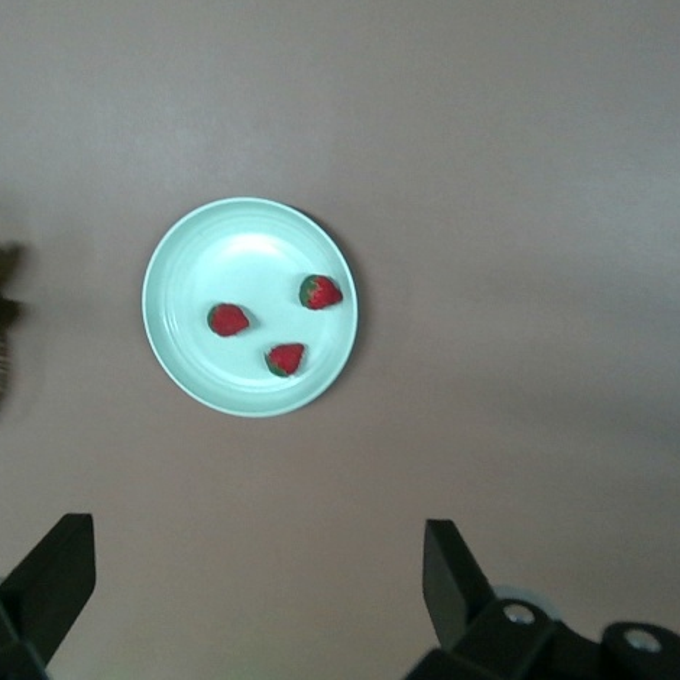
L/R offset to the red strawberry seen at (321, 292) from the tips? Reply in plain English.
The off-center distance of the red strawberry seen at (321, 292) from the gripper centerline is 3.3 cm right.
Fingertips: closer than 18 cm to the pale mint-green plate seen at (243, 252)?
no
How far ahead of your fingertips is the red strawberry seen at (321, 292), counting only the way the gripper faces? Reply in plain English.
Ignoring sideways offset, the red strawberry seen at (321, 292) is ahead of the fingertips along the approach axis by 32.8 cm.
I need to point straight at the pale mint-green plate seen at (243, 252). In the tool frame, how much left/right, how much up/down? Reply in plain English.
The sideways and vertical offset from the gripper's axis to the pale mint-green plate seen at (243, 252) is 3.8 cm left and 11.0 cm up.
